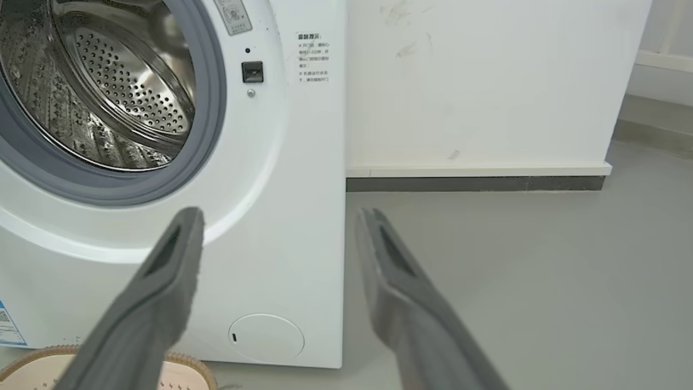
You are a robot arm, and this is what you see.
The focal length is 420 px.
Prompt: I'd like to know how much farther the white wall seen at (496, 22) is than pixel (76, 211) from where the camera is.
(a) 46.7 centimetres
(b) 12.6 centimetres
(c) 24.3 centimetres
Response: (a)

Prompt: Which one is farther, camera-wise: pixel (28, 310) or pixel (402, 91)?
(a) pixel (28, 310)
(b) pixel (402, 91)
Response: (b)

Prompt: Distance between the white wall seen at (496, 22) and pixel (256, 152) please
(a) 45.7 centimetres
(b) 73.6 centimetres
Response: (b)

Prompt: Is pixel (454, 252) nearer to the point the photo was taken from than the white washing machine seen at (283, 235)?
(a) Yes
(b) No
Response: (b)

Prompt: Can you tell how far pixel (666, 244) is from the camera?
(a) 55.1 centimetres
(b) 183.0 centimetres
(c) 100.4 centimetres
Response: (c)

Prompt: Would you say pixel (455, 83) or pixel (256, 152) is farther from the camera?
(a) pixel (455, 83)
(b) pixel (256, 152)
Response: (a)

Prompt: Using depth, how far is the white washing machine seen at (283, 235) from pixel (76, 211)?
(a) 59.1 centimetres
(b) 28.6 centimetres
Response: (b)

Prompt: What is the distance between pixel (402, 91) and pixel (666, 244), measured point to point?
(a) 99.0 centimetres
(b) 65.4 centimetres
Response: (b)

